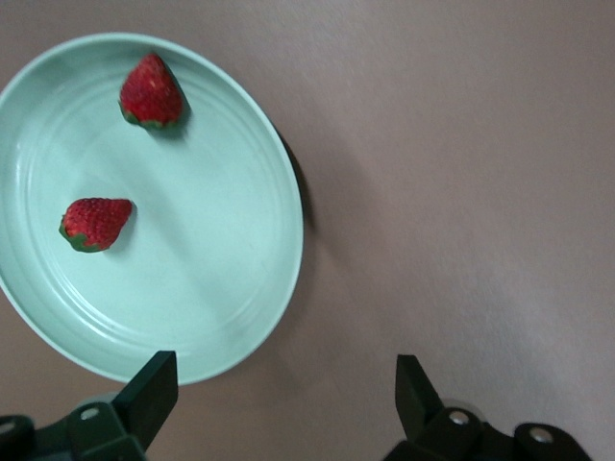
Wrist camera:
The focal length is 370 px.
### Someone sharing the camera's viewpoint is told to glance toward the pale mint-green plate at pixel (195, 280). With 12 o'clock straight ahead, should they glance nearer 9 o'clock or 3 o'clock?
9 o'clock

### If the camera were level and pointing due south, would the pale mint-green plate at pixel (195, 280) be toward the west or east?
East

